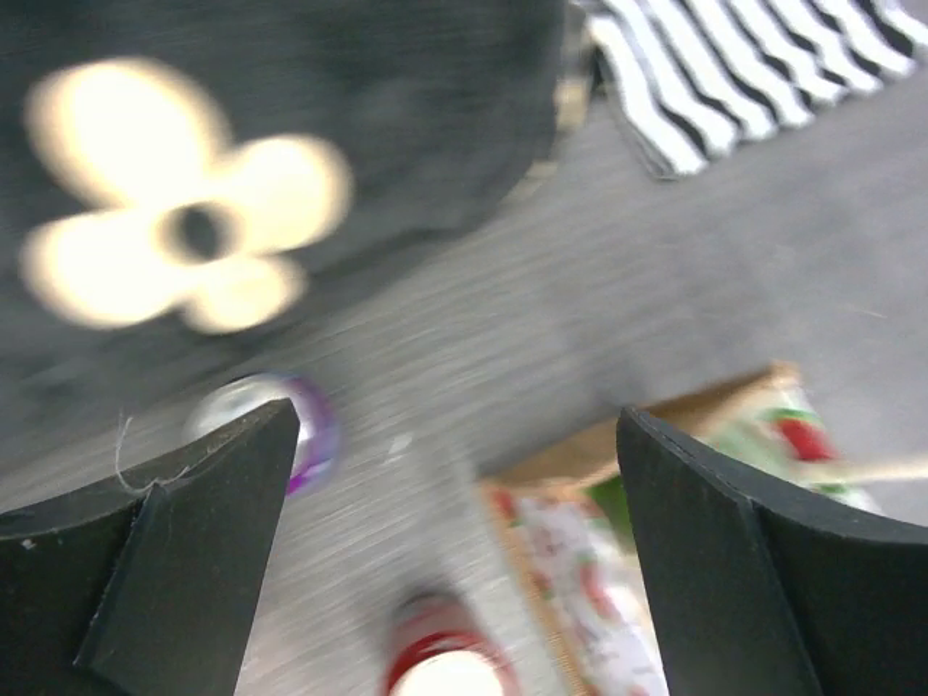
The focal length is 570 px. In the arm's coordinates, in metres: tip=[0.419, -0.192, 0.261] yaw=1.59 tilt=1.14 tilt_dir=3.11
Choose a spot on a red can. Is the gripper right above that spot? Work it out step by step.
Red can: pixel (442, 653)
Going straight down, the gripper lands at: (420, 465)
Offset right in the image ~ 0.009 m
Offset up in the image ~ -0.090 m
Image right, in the arm's axes = (cos(yaw), sin(yaw)) = (cos(1.59), sin(1.59)) = (-0.019, 1.000)
Image up, in the arm's axes = (-sin(yaw), cos(yaw)) = (-1.000, -0.019)
Move = offset right * image right + offset up * image up = 0.009 * (-0.019, 1.000) + (-0.090) * (-1.000, -0.019) = (0.090, 0.011) m
New position = tip + move = (0.419, -0.192) + (0.090, 0.011) = (0.509, -0.181) m
Length of the move = sqrt(0.090**2 + 0.011**2) = 0.091 m
Lined up (within 0.02 m)? 0.091 >= 0.02, so no
